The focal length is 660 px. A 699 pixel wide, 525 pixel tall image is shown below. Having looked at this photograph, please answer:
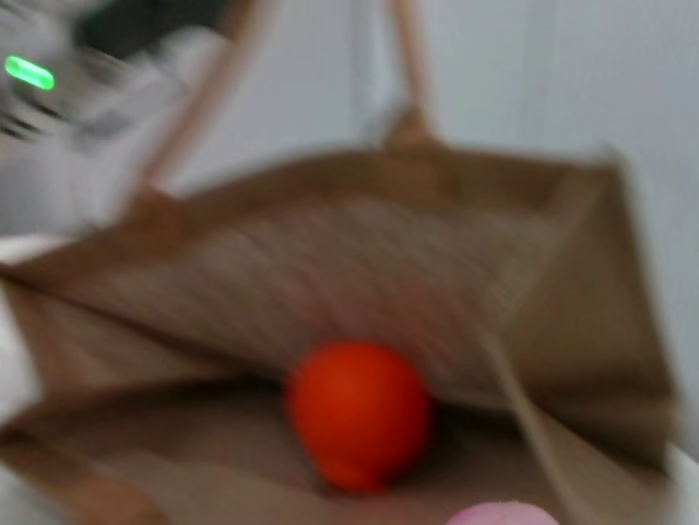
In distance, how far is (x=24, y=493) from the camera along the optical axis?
15.59 inches
